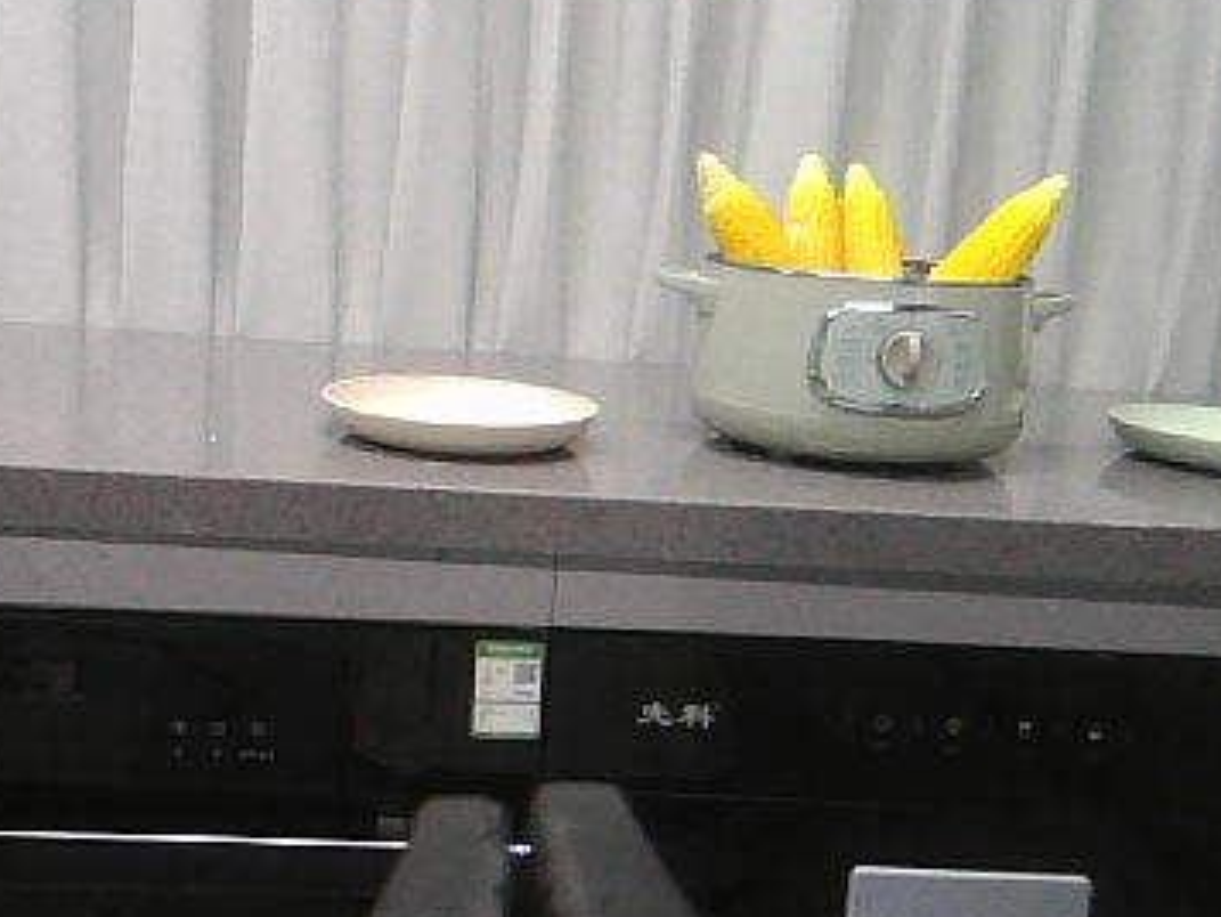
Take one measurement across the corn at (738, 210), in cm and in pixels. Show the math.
Actual size ≈ 8.3 cm
Edges: (714, 156), (761, 262)
Size in the image = √((761 − 714)² + (262 − 156)²) = 116 px
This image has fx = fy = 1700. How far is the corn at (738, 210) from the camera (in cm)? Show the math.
Distance = focal length × actual size ÷ size in the image = 1700 × 8.3 ÷ 116 = 121.6 cm
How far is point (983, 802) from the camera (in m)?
1.098
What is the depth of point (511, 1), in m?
1.576
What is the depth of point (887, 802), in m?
1.093
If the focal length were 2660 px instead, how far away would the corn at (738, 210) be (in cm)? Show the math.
Distance = focal length × actual size ÷ size in the image = 2660 × 8.3 ÷ 116 = 190.3 cm
